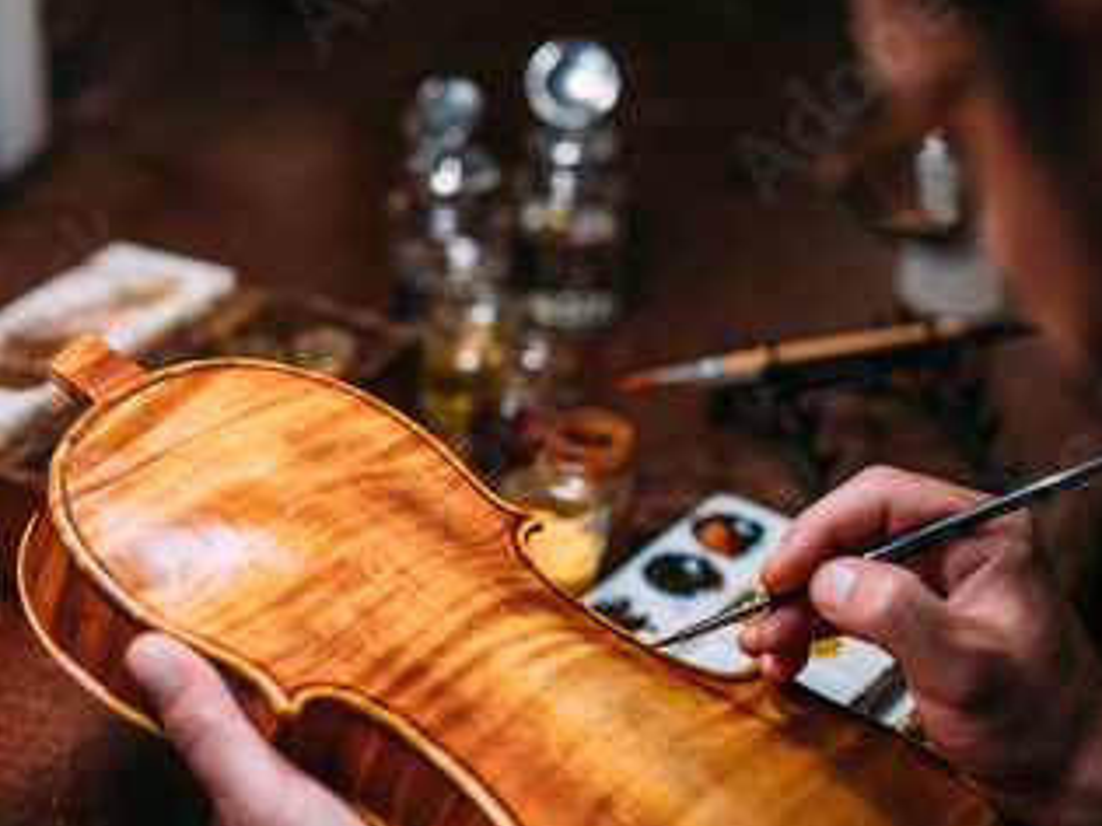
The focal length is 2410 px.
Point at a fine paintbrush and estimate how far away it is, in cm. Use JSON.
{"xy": [914, 540], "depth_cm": 66.4}
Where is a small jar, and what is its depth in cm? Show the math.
Location: (575, 495)
Edges: (561, 586), (589, 411)
Apparent size = sqrt((589 - 561)^2 + (586 - 411)^2) = 177 px
Physical size: about 5.7 cm
Depth = focal length * physical size / apparent size = 2410 * 5.7 / 177 = 77.6 cm
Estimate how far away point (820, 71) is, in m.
1.158
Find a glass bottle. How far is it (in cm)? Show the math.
Location: (571, 194)
Edges: (568, 334), (571, 40)
Apparent size = sqrt((571 - 568)^2 + (334 - 40)^2) = 294 px
Physical size: about 11.4 cm
Depth = focal length * physical size / apparent size = 2410 * 11.4 / 294 = 93.4 cm
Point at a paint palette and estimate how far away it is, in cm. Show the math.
Location: (718, 582)
Edges: (641, 551), (904, 701)
Apparent size = sqrt((904 - 641)^2 + (701 - 551)^2) = 303 px
Physical size: about 9.5 cm
Depth = focal length * physical size / apparent size = 2410 * 9.5 / 303 = 75.6 cm
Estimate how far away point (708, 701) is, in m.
0.642
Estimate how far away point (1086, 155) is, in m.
0.554
